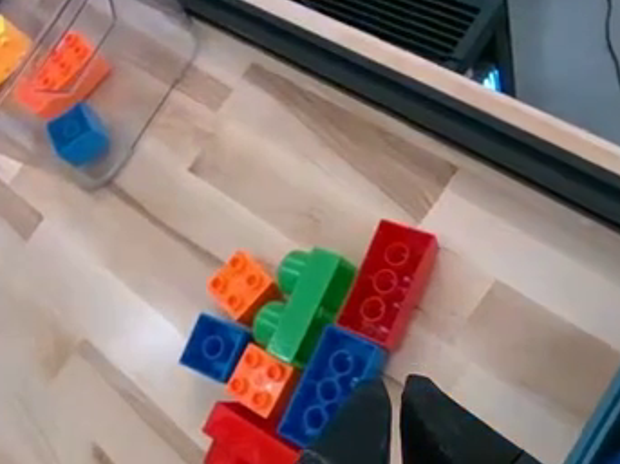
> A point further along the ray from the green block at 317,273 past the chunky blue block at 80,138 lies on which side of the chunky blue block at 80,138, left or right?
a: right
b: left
b
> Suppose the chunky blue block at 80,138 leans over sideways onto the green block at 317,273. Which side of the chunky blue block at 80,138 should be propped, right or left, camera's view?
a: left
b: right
b
